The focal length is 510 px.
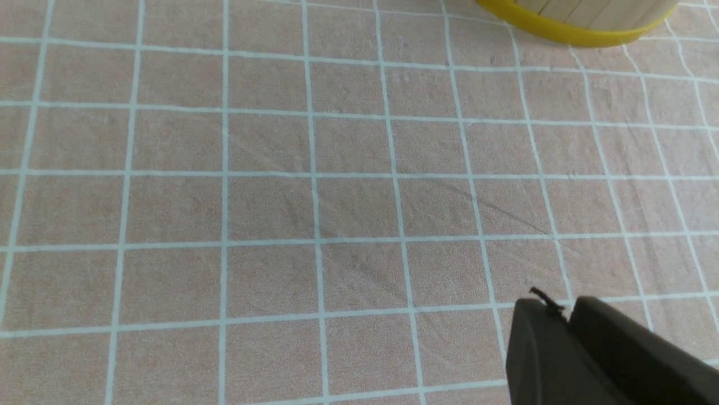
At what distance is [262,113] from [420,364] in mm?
165

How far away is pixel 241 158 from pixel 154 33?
95 millimetres

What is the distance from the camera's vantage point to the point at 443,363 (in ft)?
0.863

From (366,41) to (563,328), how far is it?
26.9cm

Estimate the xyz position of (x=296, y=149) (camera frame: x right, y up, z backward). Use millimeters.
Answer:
(-38, 34, -291)

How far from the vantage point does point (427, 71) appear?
1.094 ft

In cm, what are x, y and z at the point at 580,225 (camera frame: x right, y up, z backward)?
(13.4, -1.0, -31.4)

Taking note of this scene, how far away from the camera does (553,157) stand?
0.329m

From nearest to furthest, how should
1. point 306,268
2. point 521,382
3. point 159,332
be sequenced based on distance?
point 521,382, point 159,332, point 306,268

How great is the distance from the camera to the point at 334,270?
0.269 metres

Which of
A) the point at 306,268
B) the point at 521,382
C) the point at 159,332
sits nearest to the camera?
the point at 521,382

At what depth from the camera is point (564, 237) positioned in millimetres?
308

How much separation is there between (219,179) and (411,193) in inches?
4.26

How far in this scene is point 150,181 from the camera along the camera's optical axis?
0.871 feet

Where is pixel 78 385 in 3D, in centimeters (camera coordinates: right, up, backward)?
(-12.5, -7.8, -22.4)

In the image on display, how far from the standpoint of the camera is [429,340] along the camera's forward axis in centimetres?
26.6

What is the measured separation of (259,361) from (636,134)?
0.290 metres

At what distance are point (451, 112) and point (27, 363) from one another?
0.262 meters

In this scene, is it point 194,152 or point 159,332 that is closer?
point 159,332

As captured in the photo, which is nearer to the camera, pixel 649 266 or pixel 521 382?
pixel 521 382

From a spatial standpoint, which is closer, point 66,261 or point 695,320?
point 66,261

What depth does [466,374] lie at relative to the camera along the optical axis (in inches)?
10.38

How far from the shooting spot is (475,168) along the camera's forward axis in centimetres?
31.3
